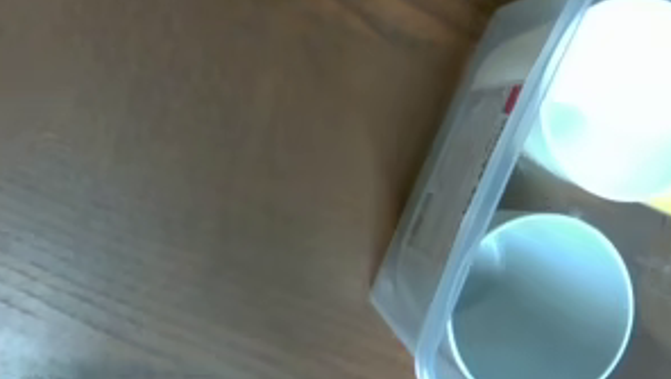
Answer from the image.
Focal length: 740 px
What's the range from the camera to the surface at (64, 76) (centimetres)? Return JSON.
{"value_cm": 32.3}
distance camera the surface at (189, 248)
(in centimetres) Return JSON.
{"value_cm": 34.9}
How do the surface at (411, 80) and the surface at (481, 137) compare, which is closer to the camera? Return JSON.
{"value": "surface at (481, 137)"}
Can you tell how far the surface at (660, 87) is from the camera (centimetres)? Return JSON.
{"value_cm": 30.3}
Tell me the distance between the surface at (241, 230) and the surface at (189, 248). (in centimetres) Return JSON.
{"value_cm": 2.7}
